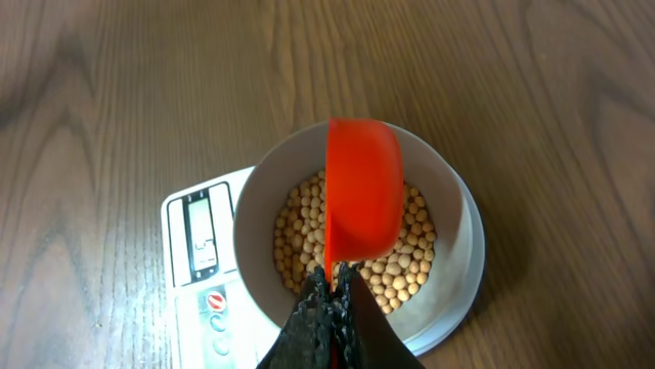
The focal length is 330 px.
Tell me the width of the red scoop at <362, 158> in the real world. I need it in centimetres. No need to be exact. Close to 3 cm.
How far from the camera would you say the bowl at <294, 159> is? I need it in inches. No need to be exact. That's 8 in.
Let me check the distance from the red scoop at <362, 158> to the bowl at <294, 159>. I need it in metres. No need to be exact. My estimate is 0.08 m.
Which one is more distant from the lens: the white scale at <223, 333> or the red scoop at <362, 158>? The white scale.
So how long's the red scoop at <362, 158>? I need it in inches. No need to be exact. Roughly 2 in at its longest.
